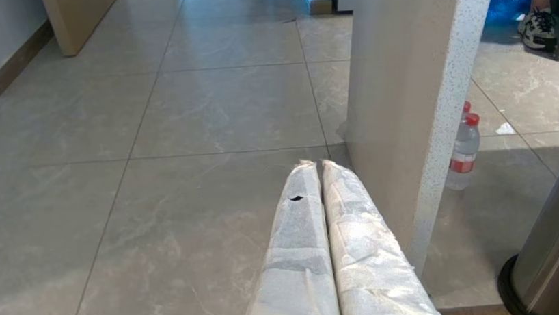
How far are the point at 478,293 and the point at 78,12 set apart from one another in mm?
2024

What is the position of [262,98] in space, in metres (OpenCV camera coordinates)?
(-0.062, -0.212, 1.658)

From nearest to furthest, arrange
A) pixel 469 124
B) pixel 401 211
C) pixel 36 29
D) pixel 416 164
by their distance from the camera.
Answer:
pixel 416 164 < pixel 401 211 < pixel 469 124 < pixel 36 29

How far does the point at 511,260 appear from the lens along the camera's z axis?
0.95 metres

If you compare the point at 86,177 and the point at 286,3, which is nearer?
the point at 86,177

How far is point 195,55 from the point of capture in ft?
6.55

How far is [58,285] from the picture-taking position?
97.7 cm

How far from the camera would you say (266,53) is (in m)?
1.98

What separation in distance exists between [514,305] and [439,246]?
0.21 metres

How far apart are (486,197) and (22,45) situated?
1936 millimetres

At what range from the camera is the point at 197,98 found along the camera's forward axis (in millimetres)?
1676

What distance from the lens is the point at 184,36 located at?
2.19 meters

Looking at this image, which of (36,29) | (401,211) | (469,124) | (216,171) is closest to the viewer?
(401,211)

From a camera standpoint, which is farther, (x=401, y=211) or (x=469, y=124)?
(x=469, y=124)

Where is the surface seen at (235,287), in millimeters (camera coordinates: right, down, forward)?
(-97, 286, 959)

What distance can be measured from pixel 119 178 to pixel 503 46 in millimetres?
1675

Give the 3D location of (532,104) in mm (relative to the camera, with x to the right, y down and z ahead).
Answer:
(874, -181, 1564)

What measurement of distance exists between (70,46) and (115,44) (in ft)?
0.65

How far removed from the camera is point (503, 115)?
151.1 cm

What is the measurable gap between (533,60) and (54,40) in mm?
2167

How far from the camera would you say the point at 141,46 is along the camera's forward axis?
210.9cm

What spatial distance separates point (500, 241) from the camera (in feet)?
3.44
